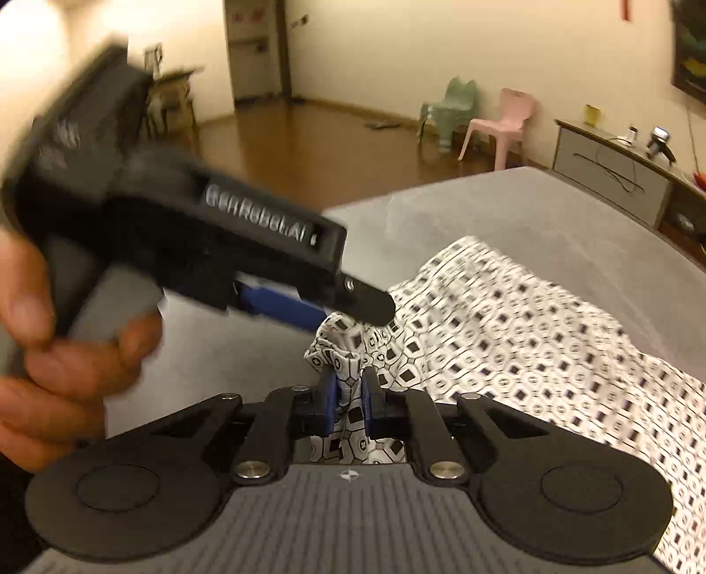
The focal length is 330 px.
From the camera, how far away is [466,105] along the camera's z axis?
1.80 metres

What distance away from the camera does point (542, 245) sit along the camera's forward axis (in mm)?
349

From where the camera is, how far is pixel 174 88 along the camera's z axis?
2.73 meters

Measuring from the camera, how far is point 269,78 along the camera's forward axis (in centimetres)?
380.6

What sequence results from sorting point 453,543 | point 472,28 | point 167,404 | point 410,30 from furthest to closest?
point 410,30 > point 472,28 > point 167,404 > point 453,543

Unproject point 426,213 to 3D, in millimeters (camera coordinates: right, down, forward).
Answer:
(92, -109, 406)

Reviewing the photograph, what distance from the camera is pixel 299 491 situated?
5.1 cm

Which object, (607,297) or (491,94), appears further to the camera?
(491,94)

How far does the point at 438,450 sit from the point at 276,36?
5067 mm

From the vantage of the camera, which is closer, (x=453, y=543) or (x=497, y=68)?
(x=453, y=543)

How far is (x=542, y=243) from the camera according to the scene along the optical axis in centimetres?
35.1

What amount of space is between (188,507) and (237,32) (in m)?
5.06

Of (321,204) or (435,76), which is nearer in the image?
(321,204)

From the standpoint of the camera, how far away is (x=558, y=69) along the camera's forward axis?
120.9cm

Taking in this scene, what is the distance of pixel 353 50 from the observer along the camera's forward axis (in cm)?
259.5

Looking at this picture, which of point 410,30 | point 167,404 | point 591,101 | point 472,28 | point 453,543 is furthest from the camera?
point 410,30

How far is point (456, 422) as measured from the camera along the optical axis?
8.2 cm

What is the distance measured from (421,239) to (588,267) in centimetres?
20.8

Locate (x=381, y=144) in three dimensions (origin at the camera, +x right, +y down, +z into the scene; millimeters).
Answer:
(192, -1131, 2224)

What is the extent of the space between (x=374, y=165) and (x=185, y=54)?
3.08 metres

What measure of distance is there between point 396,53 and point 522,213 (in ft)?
8.59

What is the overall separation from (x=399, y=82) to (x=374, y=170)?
3.846 ft

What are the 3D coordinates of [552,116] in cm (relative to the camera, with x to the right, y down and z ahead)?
(111.7, -103.4, 141.1)
